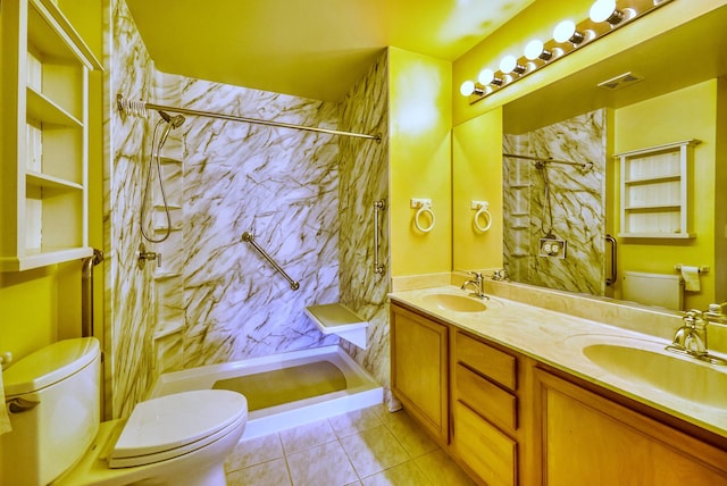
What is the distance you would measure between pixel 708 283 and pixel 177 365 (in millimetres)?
3263

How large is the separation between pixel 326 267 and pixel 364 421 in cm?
142

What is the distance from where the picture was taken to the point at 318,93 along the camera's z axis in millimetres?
2688

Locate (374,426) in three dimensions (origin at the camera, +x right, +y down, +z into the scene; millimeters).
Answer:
(72, 1222, 1913)

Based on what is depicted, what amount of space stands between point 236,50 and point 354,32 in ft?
2.83

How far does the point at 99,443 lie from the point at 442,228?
2.17 m

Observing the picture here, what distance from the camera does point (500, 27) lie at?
1.82 m

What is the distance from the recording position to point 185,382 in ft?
7.72

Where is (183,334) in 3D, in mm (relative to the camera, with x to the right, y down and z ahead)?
(-1515, 770, 2418)

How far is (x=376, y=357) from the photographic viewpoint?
224 centimetres

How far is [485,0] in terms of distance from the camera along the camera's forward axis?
1597mm

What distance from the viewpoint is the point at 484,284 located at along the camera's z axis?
1.99 metres

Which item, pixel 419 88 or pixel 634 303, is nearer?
pixel 634 303

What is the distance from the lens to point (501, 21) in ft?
5.79

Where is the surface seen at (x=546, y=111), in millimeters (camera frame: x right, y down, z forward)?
(1034, -740, 1620)

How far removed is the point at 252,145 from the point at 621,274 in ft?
8.96

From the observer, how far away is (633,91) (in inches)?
50.8

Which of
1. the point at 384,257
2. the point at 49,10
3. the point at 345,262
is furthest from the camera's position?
the point at 345,262

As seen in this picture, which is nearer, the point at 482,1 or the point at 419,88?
the point at 482,1

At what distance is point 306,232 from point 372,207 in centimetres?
86

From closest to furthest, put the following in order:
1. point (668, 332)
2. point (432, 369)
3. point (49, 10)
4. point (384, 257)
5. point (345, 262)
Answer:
1. point (49, 10)
2. point (668, 332)
3. point (432, 369)
4. point (384, 257)
5. point (345, 262)

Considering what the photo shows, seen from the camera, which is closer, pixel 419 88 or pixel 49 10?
pixel 49 10

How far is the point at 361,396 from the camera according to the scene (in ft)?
6.89
